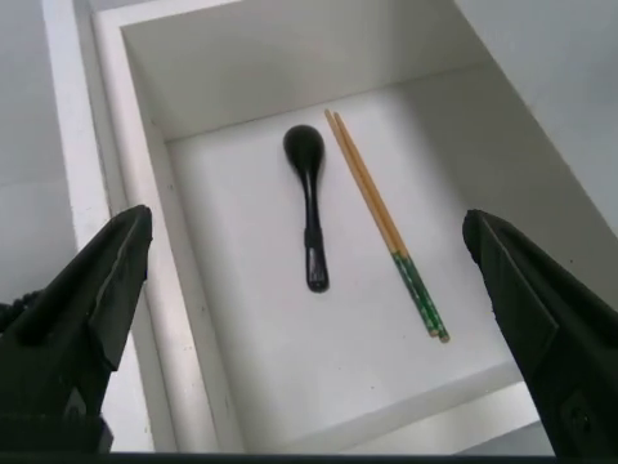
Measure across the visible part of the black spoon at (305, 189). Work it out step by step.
Real size ≈ 15.3 cm
Edge pixels: (303, 125), (309, 289)
Apparent size = √((309 − 303)² + (289 − 125)²) = 164 px
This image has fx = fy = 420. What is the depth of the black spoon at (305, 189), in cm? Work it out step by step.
Depth = focal length × real size ÷ apparent size = 420 × 15.3 ÷ 164 = 39.2 cm
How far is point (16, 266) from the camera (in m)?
0.786
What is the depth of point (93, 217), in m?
0.198
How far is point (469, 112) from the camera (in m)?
0.427
